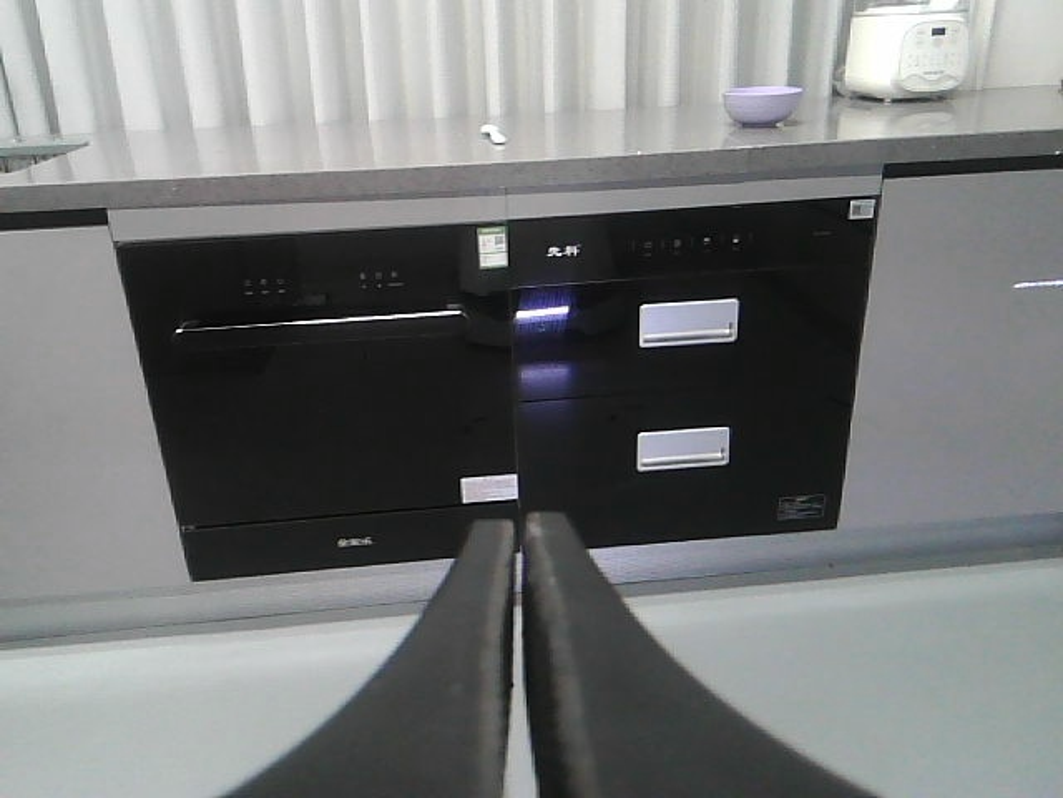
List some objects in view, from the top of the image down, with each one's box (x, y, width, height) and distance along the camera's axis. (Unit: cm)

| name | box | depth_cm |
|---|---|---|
| white rice cooker | [842, 0, 128, 101] | 161.4 |
| purple bowl | [723, 86, 81, 40] | 139.1 |
| black built-in appliance | [508, 200, 366, 347] | 139.5 |
| black built-in appliance | [118, 226, 399, 353] | 135.2 |

